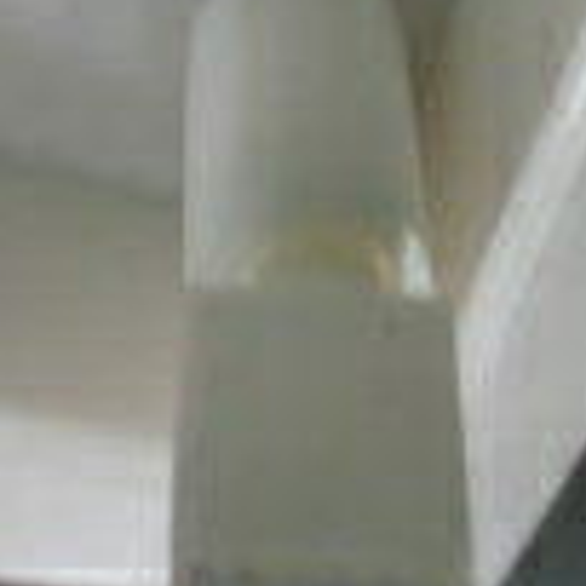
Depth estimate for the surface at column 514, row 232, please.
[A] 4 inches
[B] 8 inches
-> A
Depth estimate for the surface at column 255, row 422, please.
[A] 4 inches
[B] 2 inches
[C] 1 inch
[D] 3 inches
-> A
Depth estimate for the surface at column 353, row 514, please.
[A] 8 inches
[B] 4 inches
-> B
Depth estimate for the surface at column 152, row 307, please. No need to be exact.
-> 5 inches
